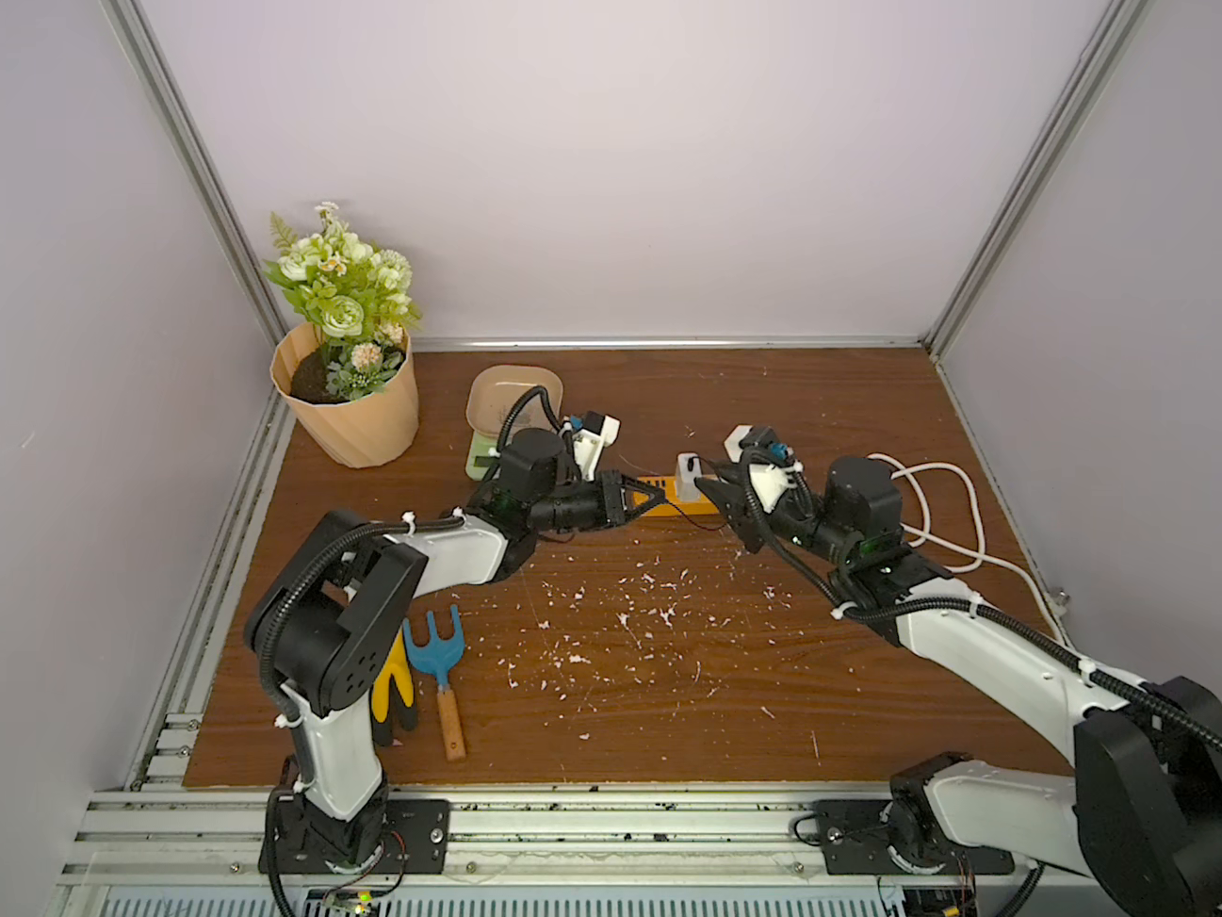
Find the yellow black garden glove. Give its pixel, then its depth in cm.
(398, 675), 84.7 cm
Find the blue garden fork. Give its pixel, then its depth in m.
(435, 652), 0.870 m
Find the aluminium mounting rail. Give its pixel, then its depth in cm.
(688, 831), 76.3 cm
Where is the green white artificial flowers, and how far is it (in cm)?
(355, 299), 92.0 cm
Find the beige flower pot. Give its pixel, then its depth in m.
(357, 396), 0.921 m
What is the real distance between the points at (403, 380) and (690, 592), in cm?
49.2
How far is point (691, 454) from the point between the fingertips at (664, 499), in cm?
11.9
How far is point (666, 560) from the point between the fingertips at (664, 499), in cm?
14.2
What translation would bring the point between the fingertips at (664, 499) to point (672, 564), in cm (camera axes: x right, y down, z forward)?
2.4, 10.5, 9.8
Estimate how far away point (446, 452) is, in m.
1.099
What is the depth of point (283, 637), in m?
0.501
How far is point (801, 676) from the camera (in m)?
0.866
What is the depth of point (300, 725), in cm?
54.0
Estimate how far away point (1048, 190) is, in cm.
98.3
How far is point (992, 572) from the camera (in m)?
0.947
